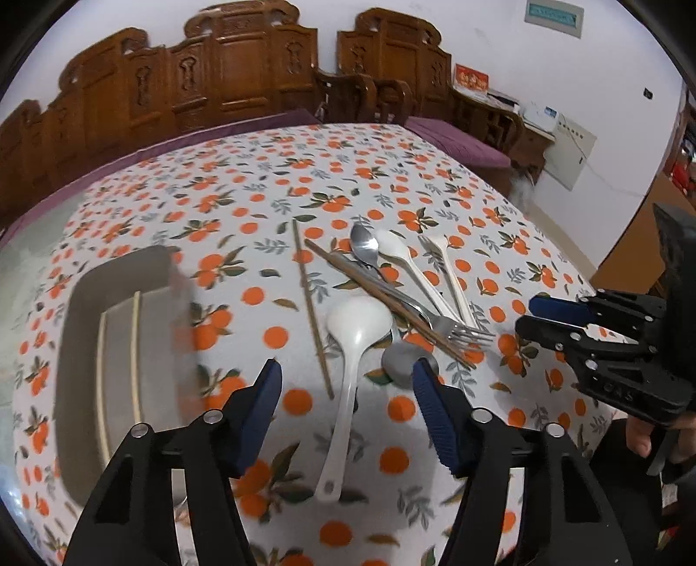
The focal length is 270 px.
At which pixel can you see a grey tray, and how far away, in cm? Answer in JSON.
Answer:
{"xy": [126, 348], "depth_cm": 17.9}

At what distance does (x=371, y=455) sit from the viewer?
0.162 metres

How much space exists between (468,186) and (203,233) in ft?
1.480

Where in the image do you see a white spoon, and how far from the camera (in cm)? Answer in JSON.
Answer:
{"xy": [404, 256], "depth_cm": 26.7}

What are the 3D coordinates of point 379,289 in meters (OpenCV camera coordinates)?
(0.029, -0.006, 0.248)

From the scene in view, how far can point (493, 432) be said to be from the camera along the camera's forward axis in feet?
0.206

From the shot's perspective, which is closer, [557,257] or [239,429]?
[239,429]

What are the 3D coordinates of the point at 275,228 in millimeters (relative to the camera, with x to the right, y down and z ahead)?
(-84, -79, 298)

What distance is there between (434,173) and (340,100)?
60.6 cm

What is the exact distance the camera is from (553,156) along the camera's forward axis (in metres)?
1.147

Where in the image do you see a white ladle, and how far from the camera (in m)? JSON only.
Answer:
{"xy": [348, 370], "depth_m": 0.198}

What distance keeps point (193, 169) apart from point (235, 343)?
0.383 metres

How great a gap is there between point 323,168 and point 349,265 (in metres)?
0.237

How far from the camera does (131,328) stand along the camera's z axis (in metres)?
0.192

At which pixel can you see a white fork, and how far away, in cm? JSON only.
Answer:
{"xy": [448, 270], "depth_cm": 27.3}

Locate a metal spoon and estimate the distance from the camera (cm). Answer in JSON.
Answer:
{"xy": [403, 362], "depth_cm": 19.7}

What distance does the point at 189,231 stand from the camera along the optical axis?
0.285 metres

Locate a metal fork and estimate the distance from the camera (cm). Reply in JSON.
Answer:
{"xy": [453, 327], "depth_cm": 22.9}

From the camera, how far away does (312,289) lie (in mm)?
248

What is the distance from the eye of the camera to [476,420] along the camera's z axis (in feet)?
0.224

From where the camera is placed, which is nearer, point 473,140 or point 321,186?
point 321,186

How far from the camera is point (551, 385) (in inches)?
7.93

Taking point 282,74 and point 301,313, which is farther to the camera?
point 282,74
